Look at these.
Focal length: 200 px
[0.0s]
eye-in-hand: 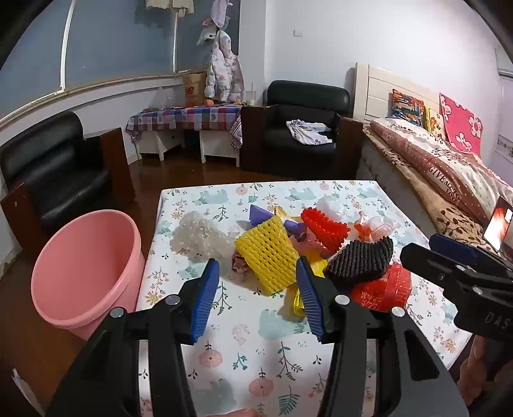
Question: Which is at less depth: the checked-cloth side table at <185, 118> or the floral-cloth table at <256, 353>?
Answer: The floral-cloth table.

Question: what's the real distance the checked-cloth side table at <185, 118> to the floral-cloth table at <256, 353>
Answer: ~1769 mm.

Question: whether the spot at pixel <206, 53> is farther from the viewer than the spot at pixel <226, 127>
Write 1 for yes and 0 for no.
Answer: 1

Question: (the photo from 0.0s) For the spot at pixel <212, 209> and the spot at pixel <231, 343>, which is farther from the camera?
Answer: The spot at pixel <212, 209>.

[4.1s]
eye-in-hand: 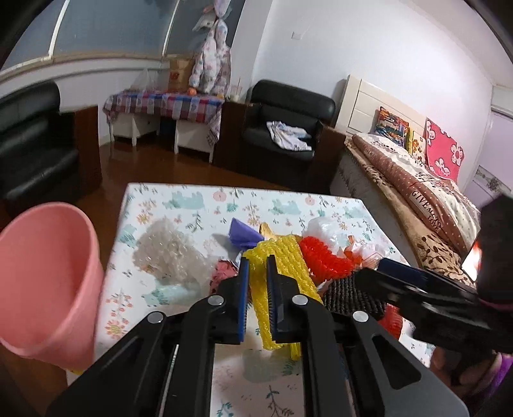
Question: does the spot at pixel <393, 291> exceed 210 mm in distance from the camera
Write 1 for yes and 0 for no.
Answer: 0

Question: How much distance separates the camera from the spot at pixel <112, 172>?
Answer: ~1176 mm.

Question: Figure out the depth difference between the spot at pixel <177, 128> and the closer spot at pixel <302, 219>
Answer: ~1124 mm.

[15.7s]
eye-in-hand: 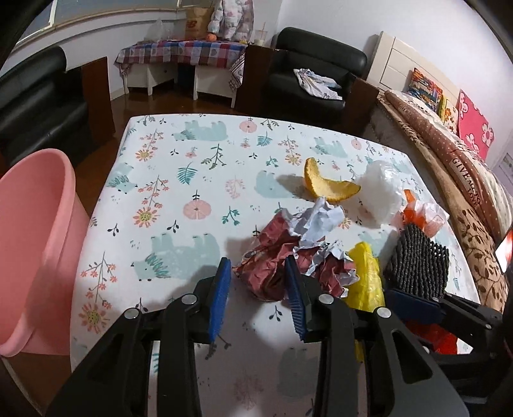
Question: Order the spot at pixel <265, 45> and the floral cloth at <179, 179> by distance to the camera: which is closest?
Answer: The floral cloth at <179, 179>.

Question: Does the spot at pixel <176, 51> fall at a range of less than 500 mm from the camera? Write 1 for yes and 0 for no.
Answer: 0

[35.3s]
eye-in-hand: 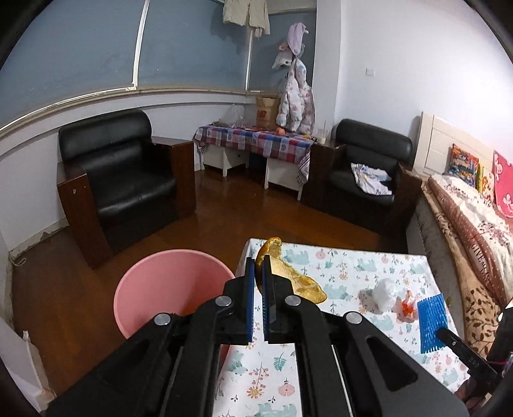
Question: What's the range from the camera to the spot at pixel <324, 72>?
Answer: ~1591 mm.

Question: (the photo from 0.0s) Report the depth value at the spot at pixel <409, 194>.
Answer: ~564 mm.

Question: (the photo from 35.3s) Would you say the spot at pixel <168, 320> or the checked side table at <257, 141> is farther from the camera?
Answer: The checked side table at <257, 141>.

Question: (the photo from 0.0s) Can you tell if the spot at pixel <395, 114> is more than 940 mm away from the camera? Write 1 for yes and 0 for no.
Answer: 1

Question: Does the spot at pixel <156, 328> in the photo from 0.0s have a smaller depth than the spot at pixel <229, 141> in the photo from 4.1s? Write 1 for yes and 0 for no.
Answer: 1

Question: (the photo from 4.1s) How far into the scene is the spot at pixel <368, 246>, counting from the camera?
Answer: ~269 mm.

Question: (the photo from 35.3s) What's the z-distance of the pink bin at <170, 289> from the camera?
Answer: ~391 mm.

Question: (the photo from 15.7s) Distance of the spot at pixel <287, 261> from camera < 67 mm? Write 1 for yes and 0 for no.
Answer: 0

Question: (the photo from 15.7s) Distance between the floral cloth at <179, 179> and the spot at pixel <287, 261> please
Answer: ~125 mm.

